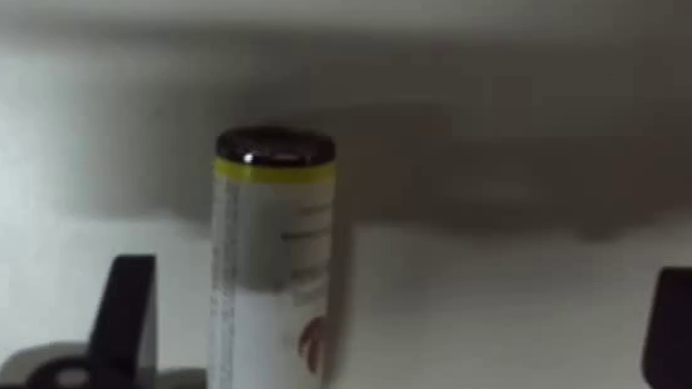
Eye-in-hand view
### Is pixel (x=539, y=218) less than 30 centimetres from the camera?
yes

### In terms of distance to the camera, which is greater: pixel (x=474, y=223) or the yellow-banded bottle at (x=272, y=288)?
pixel (x=474, y=223)

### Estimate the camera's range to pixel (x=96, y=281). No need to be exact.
19 centimetres

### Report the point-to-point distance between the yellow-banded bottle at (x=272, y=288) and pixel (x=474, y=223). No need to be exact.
5 centimetres

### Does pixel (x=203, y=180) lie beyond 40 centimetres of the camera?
no

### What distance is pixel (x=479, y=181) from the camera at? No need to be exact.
20 centimetres

